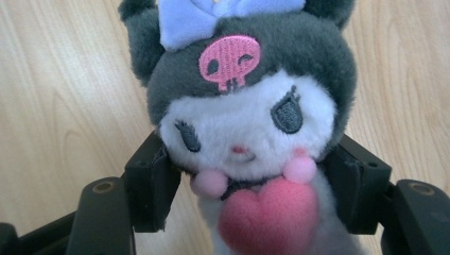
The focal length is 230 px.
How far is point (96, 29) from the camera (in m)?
0.16
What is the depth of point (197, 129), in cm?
7.0
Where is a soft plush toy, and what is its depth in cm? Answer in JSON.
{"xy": [242, 62], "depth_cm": 6.3}
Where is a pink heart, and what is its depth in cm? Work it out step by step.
Pixel: (269, 217)
Edge pixels: (220, 216), (317, 216)
Size in the image = 317 − 220 = 97 px
True size ≈ 3.0 cm
Distance from the camera = focal length × true size ÷ size in the image = 230 × 3.0 ÷ 97 = 7.1 cm
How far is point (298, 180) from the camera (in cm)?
7.1
